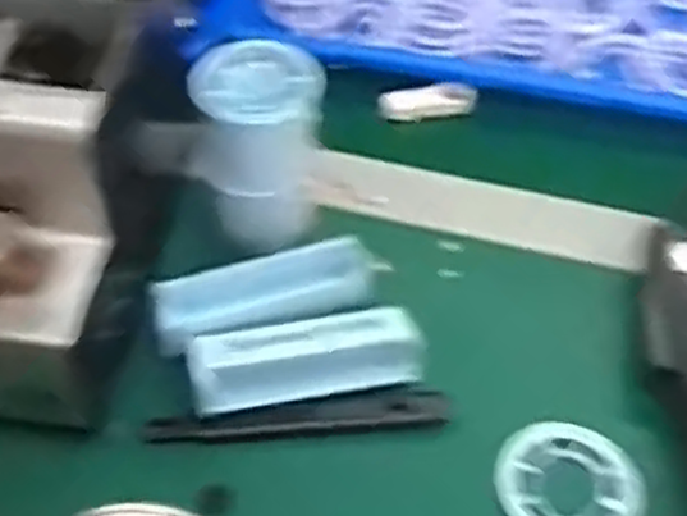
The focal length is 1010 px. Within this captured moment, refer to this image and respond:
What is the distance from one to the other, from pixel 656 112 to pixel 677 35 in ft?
0.25

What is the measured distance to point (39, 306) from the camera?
415 millimetres

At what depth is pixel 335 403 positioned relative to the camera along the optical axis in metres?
0.47

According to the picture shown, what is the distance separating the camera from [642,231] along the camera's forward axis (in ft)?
1.72

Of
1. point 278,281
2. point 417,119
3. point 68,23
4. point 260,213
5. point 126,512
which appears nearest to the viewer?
point 126,512

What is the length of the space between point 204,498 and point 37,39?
0.722 feet

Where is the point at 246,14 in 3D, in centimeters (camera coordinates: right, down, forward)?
(-6.2, -15.4, 63.2)

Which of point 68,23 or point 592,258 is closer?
point 68,23

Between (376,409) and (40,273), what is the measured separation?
0.17 meters

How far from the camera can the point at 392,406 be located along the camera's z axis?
0.48 metres

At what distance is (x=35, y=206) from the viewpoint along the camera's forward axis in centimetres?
43.7

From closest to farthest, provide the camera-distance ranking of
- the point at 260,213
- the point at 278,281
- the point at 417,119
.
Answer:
1. the point at 278,281
2. the point at 260,213
3. the point at 417,119

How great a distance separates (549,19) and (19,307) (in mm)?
391

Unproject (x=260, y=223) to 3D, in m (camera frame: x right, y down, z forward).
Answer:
(-0.045, -0.019, 0.548)

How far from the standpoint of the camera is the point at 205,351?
1.526 ft

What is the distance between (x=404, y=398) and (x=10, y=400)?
0.18 metres

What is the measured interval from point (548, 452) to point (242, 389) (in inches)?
5.57

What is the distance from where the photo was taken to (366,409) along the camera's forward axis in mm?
476

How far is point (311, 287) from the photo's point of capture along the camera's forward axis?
498 millimetres

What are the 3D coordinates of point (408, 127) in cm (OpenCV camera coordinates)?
(4.0, -8.0, 61.5)

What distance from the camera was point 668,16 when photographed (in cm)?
66.3

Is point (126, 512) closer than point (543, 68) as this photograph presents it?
Yes
